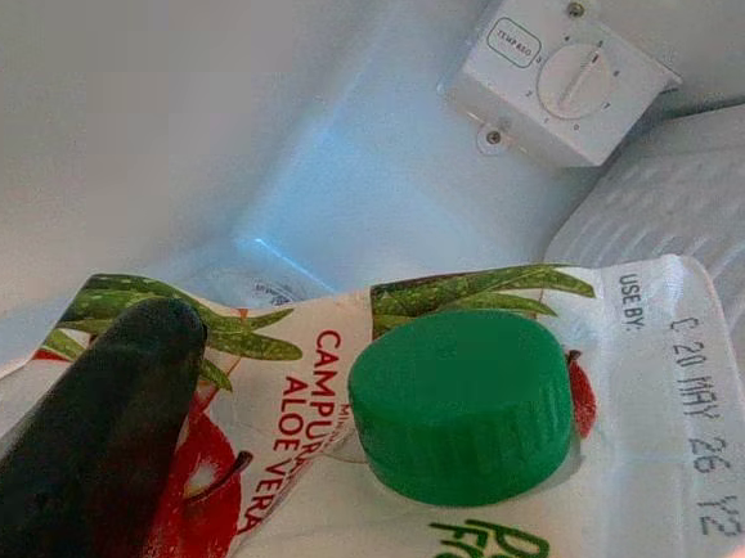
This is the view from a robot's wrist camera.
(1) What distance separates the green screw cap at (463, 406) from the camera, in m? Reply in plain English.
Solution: The distance from the camera to the green screw cap at (463, 406) is 0.062 meters.
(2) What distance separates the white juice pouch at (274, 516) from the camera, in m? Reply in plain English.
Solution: The distance from the camera to the white juice pouch at (274, 516) is 0.070 meters.
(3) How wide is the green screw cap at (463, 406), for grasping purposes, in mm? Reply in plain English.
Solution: A grasp on the green screw cap at (463, 406) requires a jaw opening of about 28 millimeters.
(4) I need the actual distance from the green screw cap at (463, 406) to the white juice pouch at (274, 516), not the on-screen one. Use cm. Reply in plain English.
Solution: The actual distance between the green screw cap at (463, 406) and the white juice pouch at (274, 516) is close to 3.0 centimeters.
